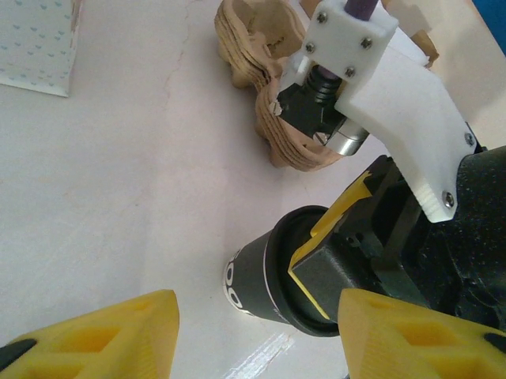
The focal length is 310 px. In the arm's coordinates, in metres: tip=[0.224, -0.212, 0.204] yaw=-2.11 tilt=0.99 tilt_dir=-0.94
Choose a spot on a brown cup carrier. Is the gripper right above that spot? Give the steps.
Brown cup carrier: at (261, 31)
Spot straight below the gripper: (137, 320)
Gap right in the picture ≈ 0.093 m
Gap up in the picture ≈ 0.330 m
Picture right, in the arm's axes = (cos(yaw), sin(yaw)) = (cos(-2.11), sin(-2.11)) = (-0.513, -0.858)
Picture up, in the arm's axes = (-sin(yaw), cos(yaw)) = (0.858, -0.513)
Move = gap right × picture right + gap up × picture up = 0.093 × (-0.513, -0.858) + 0.330 × (0.858, -0.513) = (0.235, -0.249) m
New position = tip + move = (0.224, -0.212) + (0.235, -0.249) = (0.459, -0.461) m
Distance to move = √(0.235² + (-0.249)²) = 0.342 m
Lined up (within 0.02 m)? 0.342 ≥ 0.02, so no
